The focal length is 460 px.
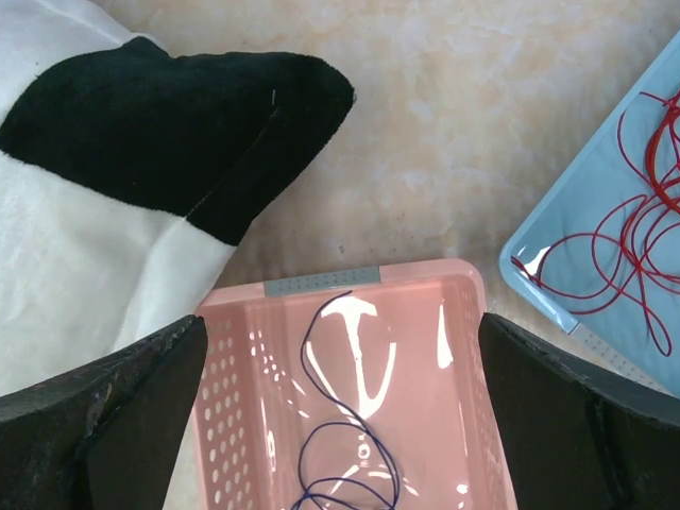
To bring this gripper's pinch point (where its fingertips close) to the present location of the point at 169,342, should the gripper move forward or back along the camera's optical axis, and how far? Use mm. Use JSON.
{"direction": "back", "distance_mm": 30}

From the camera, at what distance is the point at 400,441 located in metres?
0.375

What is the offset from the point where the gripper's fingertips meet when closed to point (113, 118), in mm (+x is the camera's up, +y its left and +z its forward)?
(94, 122, 99)

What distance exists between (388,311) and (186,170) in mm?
195

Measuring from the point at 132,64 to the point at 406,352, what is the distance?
0.278 m

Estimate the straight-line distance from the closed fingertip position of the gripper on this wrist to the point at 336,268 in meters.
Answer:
0.244

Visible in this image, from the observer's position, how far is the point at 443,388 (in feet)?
1.215

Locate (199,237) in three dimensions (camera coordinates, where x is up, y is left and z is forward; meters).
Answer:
(0.011, 0.090, 0.298)

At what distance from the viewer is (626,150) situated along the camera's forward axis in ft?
1.158

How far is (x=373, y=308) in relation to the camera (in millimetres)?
382

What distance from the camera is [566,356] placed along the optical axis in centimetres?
10.4

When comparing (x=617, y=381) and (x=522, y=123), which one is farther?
(x=522, y=123)

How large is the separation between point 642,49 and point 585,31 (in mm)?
46

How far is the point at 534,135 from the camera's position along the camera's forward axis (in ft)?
1.211

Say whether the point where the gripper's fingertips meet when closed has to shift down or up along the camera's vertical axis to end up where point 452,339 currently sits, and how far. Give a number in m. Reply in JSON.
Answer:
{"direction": "down", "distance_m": 0.047}

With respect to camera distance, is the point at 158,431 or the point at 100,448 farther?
the point at 158,431

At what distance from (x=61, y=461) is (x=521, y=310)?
13.75 inches

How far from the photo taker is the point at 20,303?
0.876 feet

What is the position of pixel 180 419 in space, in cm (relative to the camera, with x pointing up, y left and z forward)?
(-4.5, 4.3, 12.5)

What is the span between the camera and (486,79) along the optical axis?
0.378 metres

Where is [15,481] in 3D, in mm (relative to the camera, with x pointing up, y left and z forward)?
(-32, 45, 64)

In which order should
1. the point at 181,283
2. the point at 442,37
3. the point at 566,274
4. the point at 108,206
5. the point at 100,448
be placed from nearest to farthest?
the point at 100,448
the point at 108,206
the point at 181,283
the point at 566,274
the point at 442,37

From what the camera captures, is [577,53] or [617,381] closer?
[617,381]

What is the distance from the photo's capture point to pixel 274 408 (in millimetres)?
394

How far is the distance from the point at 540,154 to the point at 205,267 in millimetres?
274

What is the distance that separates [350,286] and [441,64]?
8.36 inches

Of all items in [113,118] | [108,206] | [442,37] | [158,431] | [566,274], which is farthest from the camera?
[442,37]
